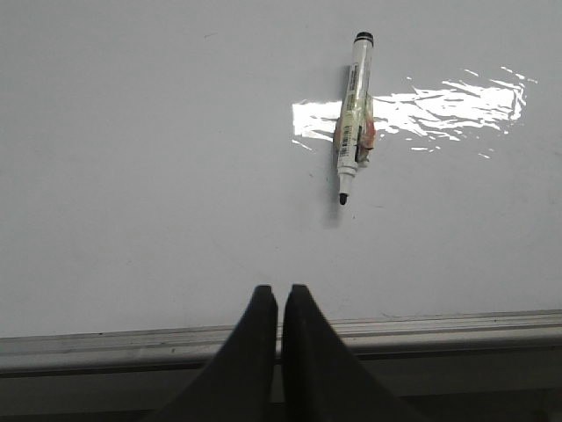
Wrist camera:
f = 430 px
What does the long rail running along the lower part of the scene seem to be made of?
Metal, probably aluminium
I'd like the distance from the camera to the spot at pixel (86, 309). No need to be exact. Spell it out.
twenty-nine centimetres
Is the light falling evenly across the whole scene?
No, there is a bright patch of glare in the upper right while the rest looks dull and grey.
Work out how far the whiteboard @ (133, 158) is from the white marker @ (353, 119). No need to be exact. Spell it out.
seventeen centimetres
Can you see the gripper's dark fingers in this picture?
Yes, two dark fingers are visible at the bottom.
